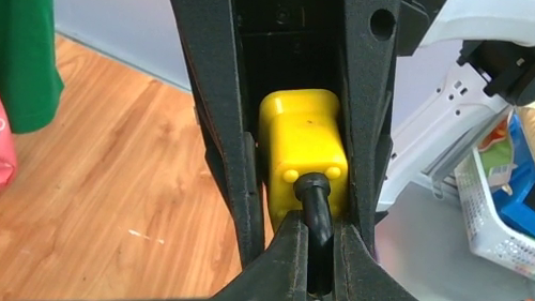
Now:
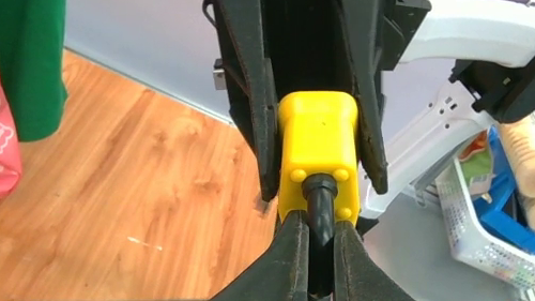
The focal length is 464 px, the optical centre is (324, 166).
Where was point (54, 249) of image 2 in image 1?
[52, 242]
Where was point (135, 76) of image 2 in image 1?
[142, 67]
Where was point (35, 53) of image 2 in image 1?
[24, 41]
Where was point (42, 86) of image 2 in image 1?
[33, 76]
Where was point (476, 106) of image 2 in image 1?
[488, 90]
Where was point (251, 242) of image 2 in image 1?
hidden
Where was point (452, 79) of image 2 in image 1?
[460, 62]
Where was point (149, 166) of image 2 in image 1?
[153, 158]
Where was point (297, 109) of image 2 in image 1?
moved
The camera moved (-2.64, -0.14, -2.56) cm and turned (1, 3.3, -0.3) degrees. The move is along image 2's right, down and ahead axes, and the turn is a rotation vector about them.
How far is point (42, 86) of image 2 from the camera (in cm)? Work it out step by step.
Match in image 1: (33, 76)
Lens distortion: small
With the camera's turn undone = (33, 76) rotated by (-1, -3.3, 0.3) degrees = (-4, 79)
Parallax in x = -4 − 42 = -46 px
Pixels from centre = -4 − 324 = -328 px
Depth = (focal length × move right − pixels from centre × move ahead) / parallax = (464 × (-2.64) − (-328) × (-2.56)) / (-46) = (-1224.96 − 839.68) / (-46) = -2064.64 / (-46) = 44.9 cm
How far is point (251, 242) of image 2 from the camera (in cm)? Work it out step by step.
Match in image 1: hidden, so can't triangulate
Depth by eye ≈ 65.8 cm
